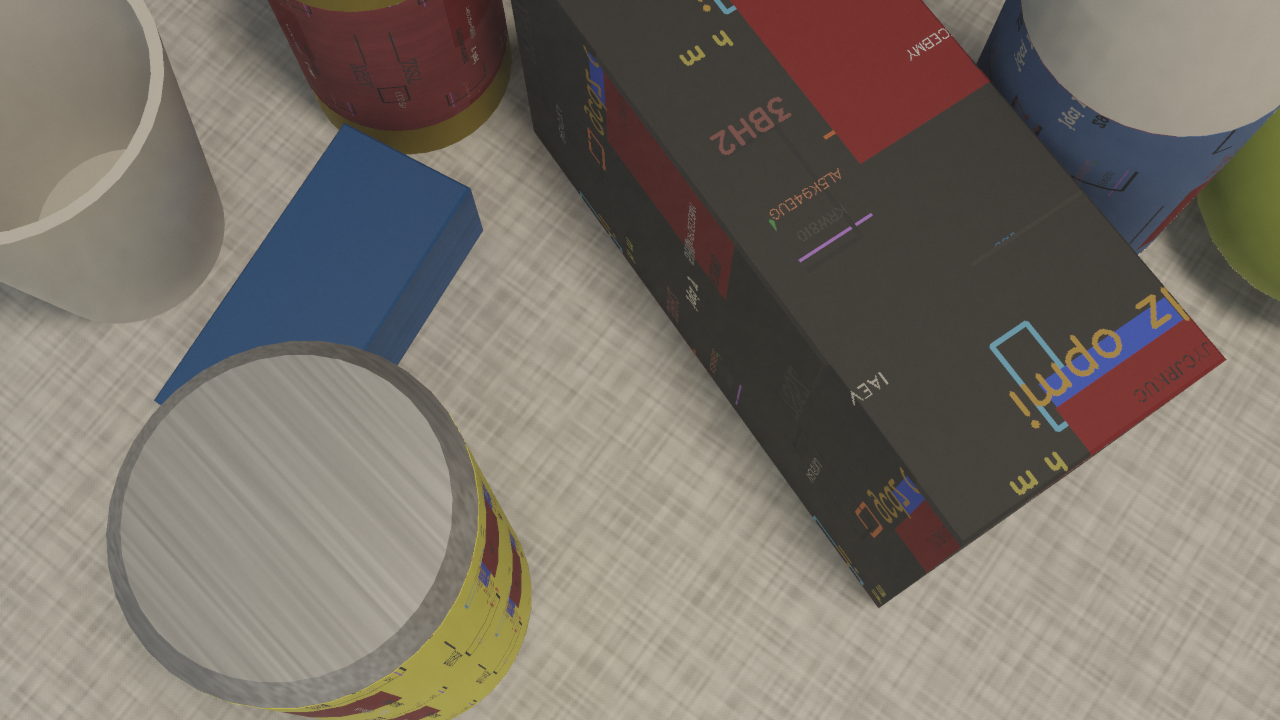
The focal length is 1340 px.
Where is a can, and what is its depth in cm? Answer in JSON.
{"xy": [317, 541], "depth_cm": 23.2}
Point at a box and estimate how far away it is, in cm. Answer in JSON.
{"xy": [860, 255], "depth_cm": 27.3}
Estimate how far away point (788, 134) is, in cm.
28.1
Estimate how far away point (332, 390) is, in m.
0.24
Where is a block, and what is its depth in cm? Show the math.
Position in the image: (346, 259)
Opposite edges: (254, 255), (402, 356)
Apparent span = √((402 - 254)² + (356 - 255)²) = 179 px
True span ≈ 4.7 cm
Distance from the camera = focal length · true span / apparent span = 1340 · 4.7 / 179 = 35.2 cm
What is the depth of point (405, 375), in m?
0.24
